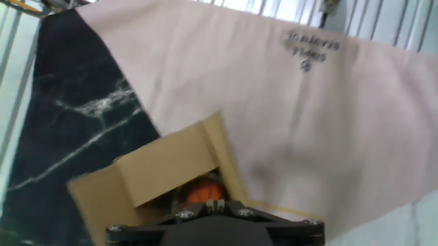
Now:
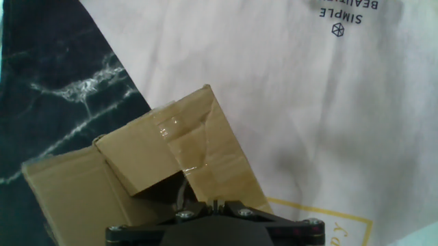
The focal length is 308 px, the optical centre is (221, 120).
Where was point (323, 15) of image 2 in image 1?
[295, 53]
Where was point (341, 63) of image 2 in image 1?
[307, 93]
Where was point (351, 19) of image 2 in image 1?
[317, 57]
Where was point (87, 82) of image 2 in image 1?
[103, 101]
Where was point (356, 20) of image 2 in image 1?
[320, 58]
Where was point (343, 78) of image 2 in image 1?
[308, 104]
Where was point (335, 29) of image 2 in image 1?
[304, 65]
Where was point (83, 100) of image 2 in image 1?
[100, 116]
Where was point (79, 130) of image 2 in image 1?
[95, 140]
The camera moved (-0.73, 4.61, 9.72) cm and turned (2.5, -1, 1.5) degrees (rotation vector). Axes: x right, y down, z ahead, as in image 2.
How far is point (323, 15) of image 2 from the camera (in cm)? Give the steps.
Same point in image 1: (295, 53)
Lens distortion: small
Corrected for the turn = (295, 53) rotated by (-2.5, 1, -1.5) degrees = (298, 65)
Parallax in y = 65 - 15 = 50 px
Pixels from centre = 65 - 120 = -55 px
Depth = (focal length * move down - pixels from centre * move ahead) / parallax = (308 * 4.61 - (-55) * 9.72) / 50 = (1419.88 - (-534.6)) / 50 = 1954.48 / 50 = 39.1 cm
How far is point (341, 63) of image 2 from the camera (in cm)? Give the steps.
Same point in image 1: (307, 93)
Lens distortion: small
Corrected for the turn = (307, 93) rotated by (-2.5, 1, -1.5) degrees = (312, 104)
Parallax in y = 104 - 63 = 41 px
Pixels from centre = 104 - 120 = -16 px
Depth = (focal length * move down - pixels from centre * move ahead) / parallax = (308 * 4.61 - (-16) * 9.72) / 41 = (1419.88 - (-155.52)) / 41 = 1575.4 / 41 = 38.4 cm
